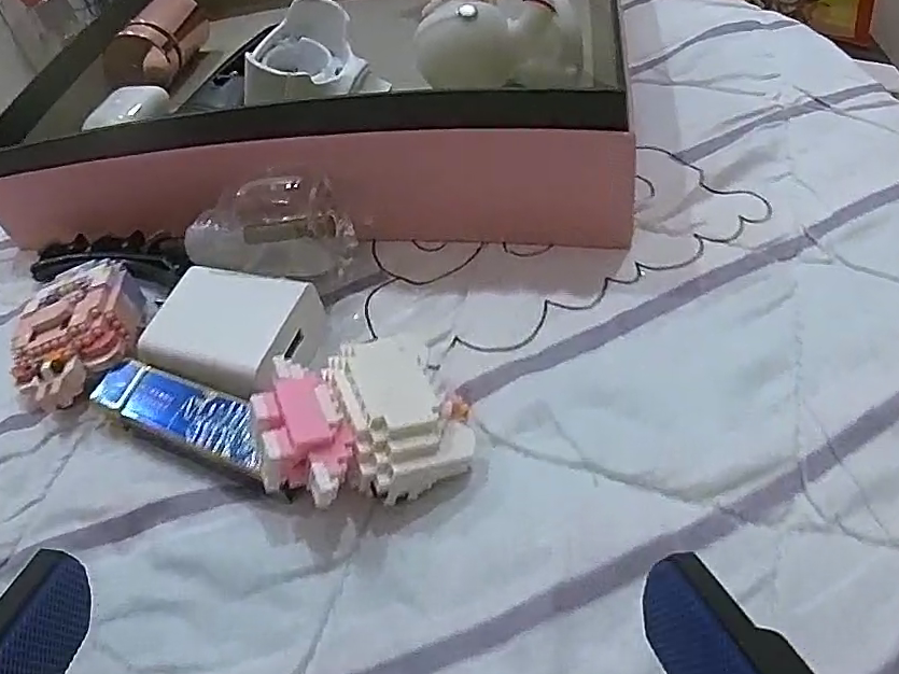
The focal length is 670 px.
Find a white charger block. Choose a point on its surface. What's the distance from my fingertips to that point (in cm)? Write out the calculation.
Where the fingertips would meet: pixel (367, 553), depth ≈ 12.9 cm
White charger block: pixel (222, 330), depth ≈ 20.2 cm
Ahead = object depth − fingertip depth = 20.2 − 12.9 = 7.3 cm
Right of the fingertips ≈ -4.4 cm
Down from the fingertips ≈ -4.9 cm
Total distance = √(ahead² + right² + down²) = √(7.3² + (-4.4)² + (-4.9)²) = 9.8 cm
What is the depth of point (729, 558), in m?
0.140
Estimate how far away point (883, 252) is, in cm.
17.5
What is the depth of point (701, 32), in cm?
26.9
